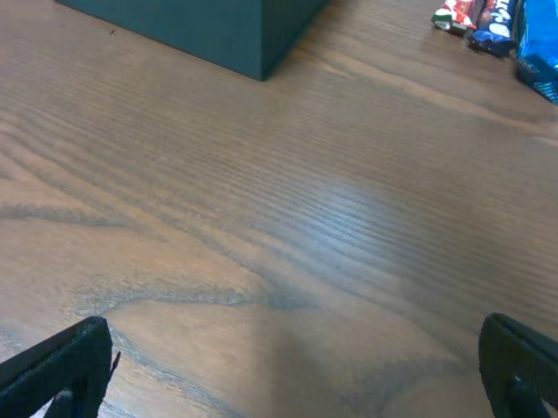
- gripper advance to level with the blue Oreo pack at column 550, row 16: 0.255 m
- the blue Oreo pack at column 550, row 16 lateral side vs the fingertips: Right
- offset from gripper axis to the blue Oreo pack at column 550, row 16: Right: 0.201 m and up: 0.085 m
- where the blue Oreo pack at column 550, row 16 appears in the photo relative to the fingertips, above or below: Above
